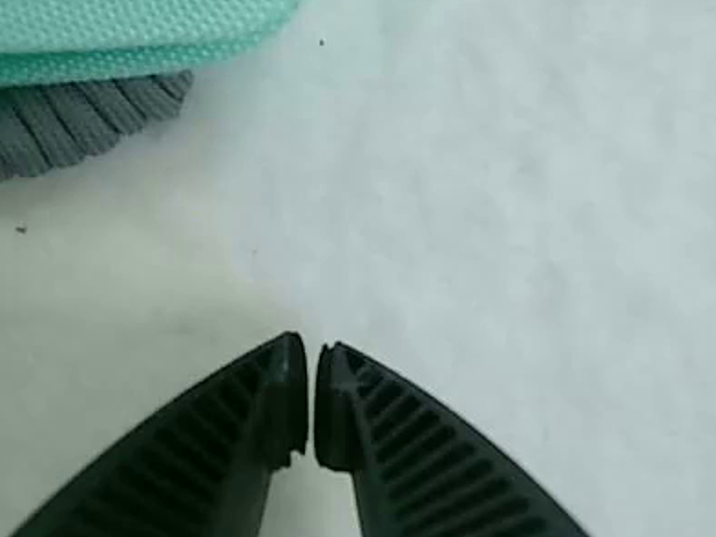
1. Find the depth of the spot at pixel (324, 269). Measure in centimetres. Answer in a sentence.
In camera coordinates, the spot at pixel (324, 269) has a depth of 16.3cm.
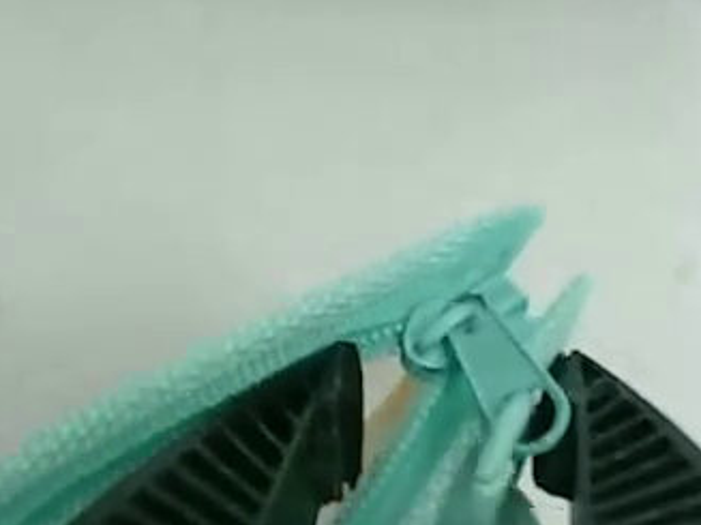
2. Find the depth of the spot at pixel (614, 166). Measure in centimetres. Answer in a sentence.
In camera coordinates, the spot at pixel (614, 166) has a depth of 35.3cm.
